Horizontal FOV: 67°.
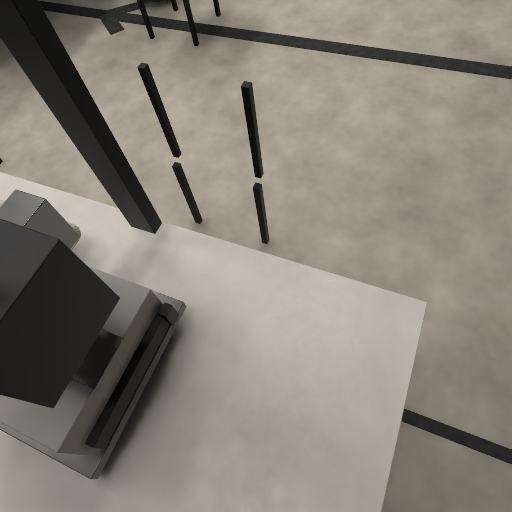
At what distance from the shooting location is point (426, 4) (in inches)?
109.17

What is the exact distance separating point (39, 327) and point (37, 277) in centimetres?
6.9

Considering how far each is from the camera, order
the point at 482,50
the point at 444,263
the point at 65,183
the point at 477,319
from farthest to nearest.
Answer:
the point at 482,50
the point at 65,183
the point at 444,263
the point at 477,319

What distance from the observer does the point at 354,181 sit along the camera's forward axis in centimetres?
206.2

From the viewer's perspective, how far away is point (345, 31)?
271.5cm

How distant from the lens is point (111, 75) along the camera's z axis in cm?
274.4

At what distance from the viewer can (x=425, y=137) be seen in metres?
2.162

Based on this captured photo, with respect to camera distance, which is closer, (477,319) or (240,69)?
(477,319)

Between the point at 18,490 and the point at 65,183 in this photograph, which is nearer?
the point at 18,490

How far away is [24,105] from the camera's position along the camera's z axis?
267.8 centimetres

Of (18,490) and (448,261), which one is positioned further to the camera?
(448,261)

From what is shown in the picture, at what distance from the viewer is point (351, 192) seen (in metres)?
2.029

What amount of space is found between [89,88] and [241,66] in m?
1.074

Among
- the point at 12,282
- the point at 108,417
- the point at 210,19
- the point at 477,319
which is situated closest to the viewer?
the point at 12,282

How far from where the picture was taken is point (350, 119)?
2.290 meters

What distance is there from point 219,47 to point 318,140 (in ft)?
3.848

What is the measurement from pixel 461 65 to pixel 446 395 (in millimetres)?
2032

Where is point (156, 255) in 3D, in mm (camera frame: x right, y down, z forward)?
(-279, -1, 1080)

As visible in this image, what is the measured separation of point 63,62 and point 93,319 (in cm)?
41.9

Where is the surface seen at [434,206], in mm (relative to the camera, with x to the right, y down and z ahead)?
(895, -248, 1934)

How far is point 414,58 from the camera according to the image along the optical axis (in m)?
2.490

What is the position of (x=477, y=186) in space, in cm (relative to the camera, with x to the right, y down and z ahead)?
(112.9, -35.4, 196.6)

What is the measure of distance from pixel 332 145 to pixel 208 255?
1422 mm
